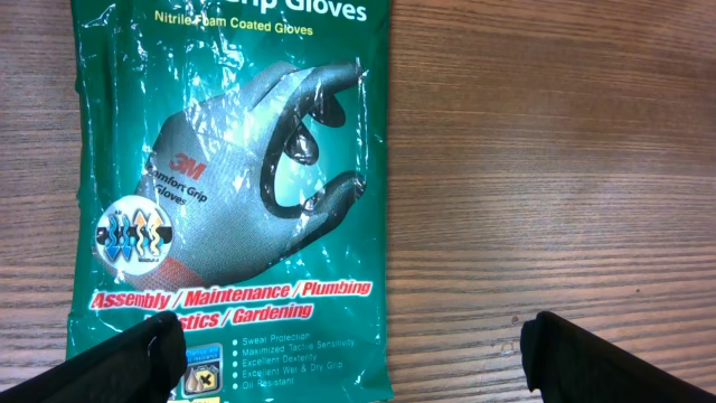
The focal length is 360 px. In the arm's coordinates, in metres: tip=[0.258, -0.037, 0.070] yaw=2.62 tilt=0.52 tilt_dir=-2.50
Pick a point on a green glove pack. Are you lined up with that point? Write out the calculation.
Green glove pack: pixel (232, 87)
Spot straight below the gripper: (322, 278)
Offset right in the picture: about -0.040 m
Offset up in the picture: about 0.082 m
Picture right, in the arm's axes = (cos(yaw), sin(yaw)) = (cos(2.62), sin(2.62)) = (-0.867, 0.498)
Picture up, in the arm's axes = (-sin(yaw), cos(yaw)) = (-0.498, -0.867)
Move = offset right * picture right + offset up * picture up = -0.040 * (-0.867, 0.498) + 0.082 * (-0.498, -0.867) = (-0.006, -0.091) m
New position = tip + move = (0.258, -0.037) + (-0.006, -0.091) = (0.252, -0.128) m
Distance to move = sqrt((-0.006)^2 + (-0.091)^2) = 0.091 m
Lined up (within 0.02 m)? 0.091 >= 0.02, so no
